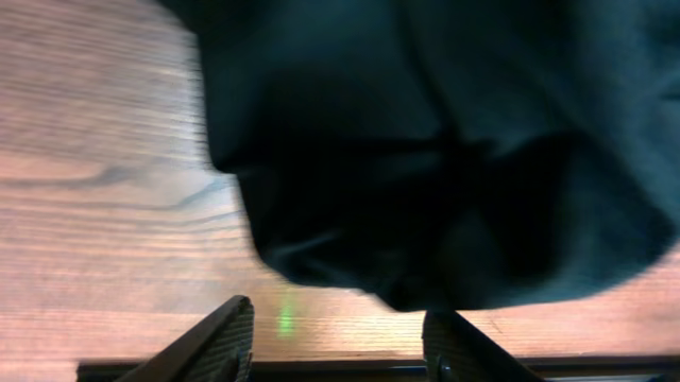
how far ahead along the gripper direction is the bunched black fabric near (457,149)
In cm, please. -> 5.4 cm
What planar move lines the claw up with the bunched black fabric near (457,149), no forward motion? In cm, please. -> Right 4.5 cm, then up 2.9 cm
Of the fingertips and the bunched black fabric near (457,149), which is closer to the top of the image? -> The bunched black fabric near (457,149)
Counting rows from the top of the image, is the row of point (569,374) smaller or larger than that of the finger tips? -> Larger
